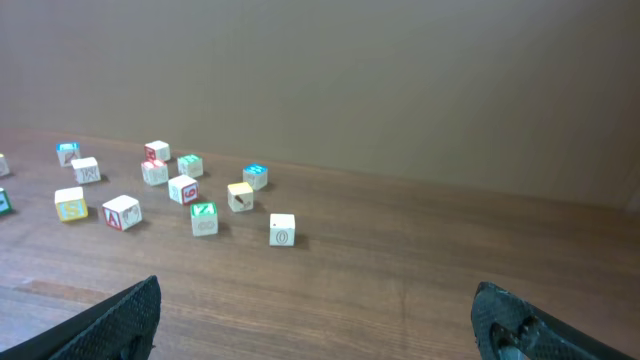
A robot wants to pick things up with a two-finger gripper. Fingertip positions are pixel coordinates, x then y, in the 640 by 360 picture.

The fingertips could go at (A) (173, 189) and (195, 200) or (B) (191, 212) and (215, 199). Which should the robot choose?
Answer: A

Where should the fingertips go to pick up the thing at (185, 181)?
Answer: [[156, 199], [210, 191]]

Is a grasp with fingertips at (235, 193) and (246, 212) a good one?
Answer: Yes

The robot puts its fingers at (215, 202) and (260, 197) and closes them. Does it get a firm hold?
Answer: Yes

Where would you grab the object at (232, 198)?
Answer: [[222, 205], [256, 199]]

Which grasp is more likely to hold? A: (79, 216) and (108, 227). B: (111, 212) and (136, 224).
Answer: B

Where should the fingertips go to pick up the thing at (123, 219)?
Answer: [[90, 224], [153, 213]]

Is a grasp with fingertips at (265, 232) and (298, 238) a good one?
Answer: Yes

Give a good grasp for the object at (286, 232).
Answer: [[261, 235], [301, 236]]

